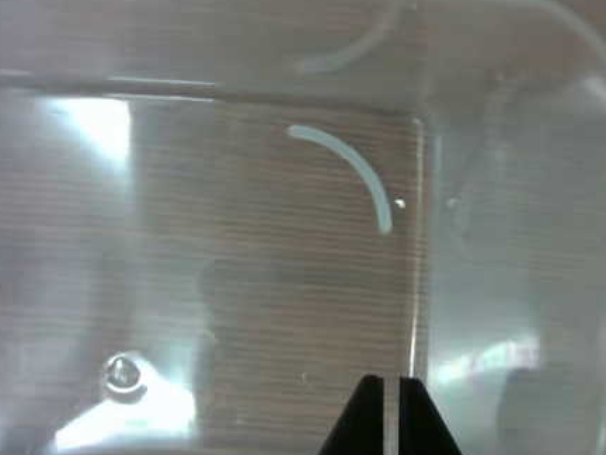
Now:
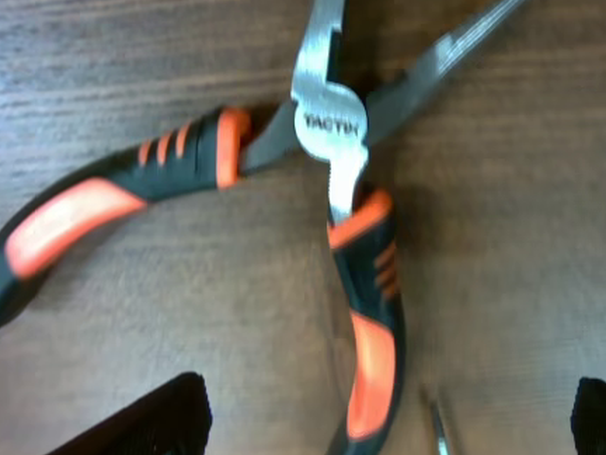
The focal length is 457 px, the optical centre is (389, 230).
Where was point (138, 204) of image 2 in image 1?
out of view
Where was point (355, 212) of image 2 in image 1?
out of view
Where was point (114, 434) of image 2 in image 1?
on the gripper
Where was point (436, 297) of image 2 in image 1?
out of view
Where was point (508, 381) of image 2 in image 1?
out of view
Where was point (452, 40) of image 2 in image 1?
out of view
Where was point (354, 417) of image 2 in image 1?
out of view
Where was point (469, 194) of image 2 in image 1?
out of view
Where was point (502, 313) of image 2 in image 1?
out of view
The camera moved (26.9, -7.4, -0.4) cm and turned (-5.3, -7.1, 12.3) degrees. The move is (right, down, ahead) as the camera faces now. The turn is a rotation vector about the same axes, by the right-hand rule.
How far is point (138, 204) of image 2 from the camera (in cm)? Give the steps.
Match in image 1: out of view, so can't triangulate
Estimated depth ~ 10.2 cm
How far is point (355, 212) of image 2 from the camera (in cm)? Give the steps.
Match in image 1: out of view, so can't triangulate
Estimated depth ~ 10.5 cm
